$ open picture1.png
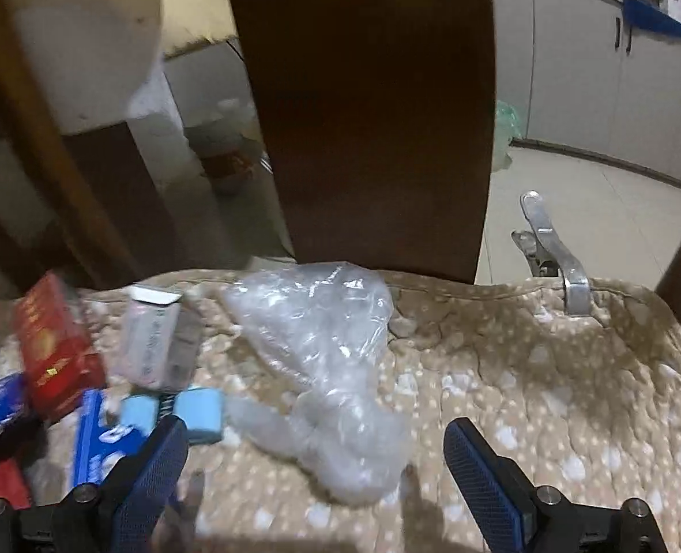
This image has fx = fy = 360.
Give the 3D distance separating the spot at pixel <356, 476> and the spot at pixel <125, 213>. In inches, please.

8.5

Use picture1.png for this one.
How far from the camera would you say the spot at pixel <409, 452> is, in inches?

5.1

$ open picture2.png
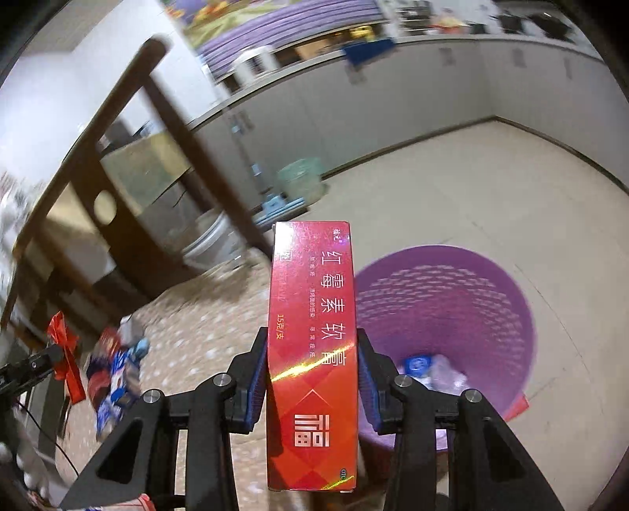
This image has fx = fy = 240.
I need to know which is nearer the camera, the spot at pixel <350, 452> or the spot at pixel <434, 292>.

spot at pixel <350, 452>

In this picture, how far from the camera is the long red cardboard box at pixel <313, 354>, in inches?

3.7

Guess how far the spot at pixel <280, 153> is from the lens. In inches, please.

52.6

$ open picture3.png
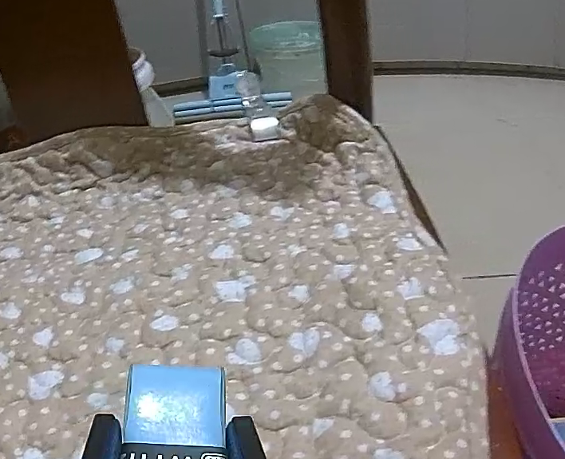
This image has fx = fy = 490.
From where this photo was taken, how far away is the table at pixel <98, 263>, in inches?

9.9

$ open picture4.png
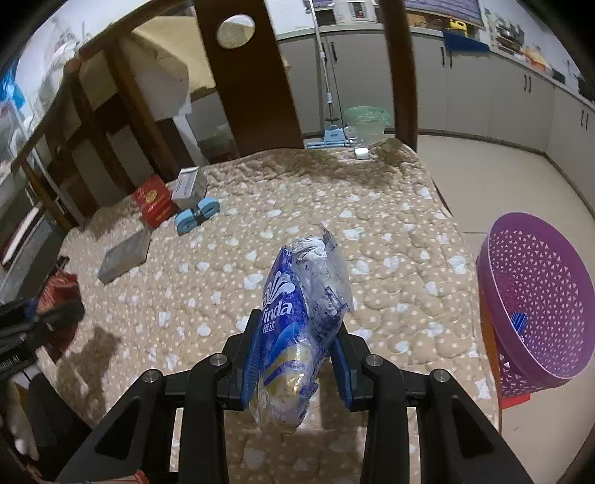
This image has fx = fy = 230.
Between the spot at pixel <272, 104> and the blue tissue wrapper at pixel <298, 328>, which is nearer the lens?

blue tissue wrapper at pixel <298, 328>

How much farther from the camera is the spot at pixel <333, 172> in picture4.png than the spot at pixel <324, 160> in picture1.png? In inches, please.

5.5

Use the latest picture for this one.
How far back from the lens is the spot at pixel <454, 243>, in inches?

6.1

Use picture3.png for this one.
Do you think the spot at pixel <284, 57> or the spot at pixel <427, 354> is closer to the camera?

spot at pixel <427, 354>

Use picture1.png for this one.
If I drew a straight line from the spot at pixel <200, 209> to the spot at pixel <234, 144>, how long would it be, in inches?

9.5

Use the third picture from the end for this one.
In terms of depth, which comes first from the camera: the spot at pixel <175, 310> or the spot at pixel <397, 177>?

spot at pixel <175, 310>

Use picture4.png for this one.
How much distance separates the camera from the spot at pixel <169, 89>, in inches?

9.7

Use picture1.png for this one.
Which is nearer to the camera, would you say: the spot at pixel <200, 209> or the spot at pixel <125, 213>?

spot at pixel <125, 213>

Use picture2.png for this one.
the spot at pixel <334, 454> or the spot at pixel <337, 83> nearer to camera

spot at pixel <334, 454>

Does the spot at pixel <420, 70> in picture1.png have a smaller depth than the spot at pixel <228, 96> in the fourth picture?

Yep.

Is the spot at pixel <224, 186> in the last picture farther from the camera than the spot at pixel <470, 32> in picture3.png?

Nope.

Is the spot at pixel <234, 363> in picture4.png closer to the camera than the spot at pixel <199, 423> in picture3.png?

Yep.

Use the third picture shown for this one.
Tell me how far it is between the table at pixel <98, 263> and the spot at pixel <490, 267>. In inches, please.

30.1

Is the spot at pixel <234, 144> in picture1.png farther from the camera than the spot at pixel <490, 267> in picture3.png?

Yep.

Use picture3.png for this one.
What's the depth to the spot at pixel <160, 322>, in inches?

8.2

